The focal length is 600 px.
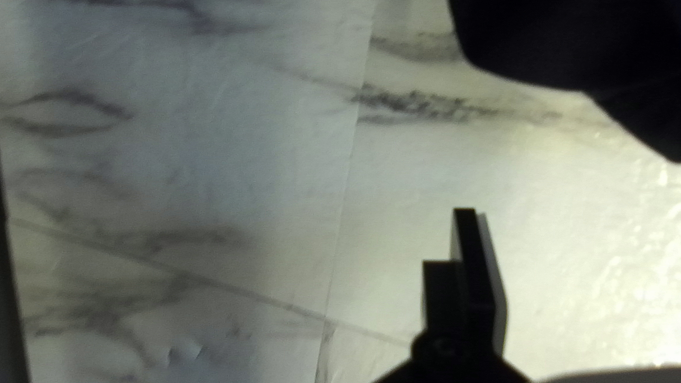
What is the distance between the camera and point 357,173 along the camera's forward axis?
0.754 feet

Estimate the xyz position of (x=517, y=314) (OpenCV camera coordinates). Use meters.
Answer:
(0.068, 0.048, 0.230)

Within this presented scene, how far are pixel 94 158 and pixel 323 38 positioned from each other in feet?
0.38

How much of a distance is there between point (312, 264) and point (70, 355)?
0.502ft

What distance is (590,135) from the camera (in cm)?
19.7

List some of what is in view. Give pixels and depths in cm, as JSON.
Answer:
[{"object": "shirt", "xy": [577, 12], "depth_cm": 17.8}]

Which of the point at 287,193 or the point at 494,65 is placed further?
the point at 287,193

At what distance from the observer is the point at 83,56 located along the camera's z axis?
249 millimetres

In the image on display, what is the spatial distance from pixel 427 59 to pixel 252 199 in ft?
0.29

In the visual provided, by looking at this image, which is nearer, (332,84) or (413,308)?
(332,84)

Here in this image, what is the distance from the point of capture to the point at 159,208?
266mm

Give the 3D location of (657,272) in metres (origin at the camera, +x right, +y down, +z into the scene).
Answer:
(0.111, 0.028, 0.206)

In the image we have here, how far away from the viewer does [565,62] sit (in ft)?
0.60

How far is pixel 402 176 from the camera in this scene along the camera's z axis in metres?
0.22

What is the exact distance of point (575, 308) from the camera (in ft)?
0.73

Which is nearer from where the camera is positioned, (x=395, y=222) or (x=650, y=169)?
(x=650, y=169)

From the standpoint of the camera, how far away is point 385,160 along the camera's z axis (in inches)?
8.83

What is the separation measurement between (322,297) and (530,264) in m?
0.09
